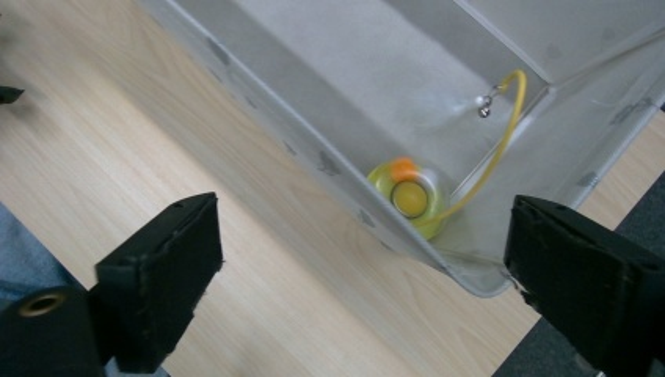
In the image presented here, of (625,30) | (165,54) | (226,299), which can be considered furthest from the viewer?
(165,54)

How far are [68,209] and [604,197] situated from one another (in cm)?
61.1

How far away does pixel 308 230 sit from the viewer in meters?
0.383

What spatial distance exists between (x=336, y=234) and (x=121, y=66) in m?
0.326

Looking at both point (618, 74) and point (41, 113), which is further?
point (41, 113)

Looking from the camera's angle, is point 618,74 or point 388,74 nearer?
point 618,74

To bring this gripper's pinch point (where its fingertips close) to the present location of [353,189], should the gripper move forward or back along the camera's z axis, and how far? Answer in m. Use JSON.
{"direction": "forward", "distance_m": 0.100}

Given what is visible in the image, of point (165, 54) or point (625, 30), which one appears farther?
point (165, 54)

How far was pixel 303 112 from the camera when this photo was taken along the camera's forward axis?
1.286 ft

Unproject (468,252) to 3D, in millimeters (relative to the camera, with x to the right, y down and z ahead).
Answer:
(105, 49, 263)

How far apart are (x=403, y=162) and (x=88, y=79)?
0.385 metres

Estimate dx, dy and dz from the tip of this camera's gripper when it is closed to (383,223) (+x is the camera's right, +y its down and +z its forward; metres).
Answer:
(0.026, 0.017, 0.116)

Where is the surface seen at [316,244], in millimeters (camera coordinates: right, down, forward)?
(-18, 63, 382)

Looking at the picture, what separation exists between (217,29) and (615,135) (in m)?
0.400

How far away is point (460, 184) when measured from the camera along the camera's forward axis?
0.382 meters

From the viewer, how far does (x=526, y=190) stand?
0.253 m

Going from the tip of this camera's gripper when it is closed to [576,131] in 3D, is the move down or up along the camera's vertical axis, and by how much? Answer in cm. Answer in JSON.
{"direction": "up", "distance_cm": 5.0}

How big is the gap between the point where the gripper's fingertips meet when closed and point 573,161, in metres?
0.191

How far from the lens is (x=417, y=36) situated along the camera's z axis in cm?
40.0

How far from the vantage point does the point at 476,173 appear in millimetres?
379

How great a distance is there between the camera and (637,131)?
0.636 ft

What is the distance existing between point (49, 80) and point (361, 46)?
378 mm

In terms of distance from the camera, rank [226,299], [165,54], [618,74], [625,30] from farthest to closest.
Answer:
[165,54] > [226,299] > [625,30] > [618,74]

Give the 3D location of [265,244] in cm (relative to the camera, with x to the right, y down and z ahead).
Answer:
(-7.4, 6.3, 38.2)

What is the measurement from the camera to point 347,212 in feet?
1.258

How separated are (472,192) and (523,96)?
0.428 ft

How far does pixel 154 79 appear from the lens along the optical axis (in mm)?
405
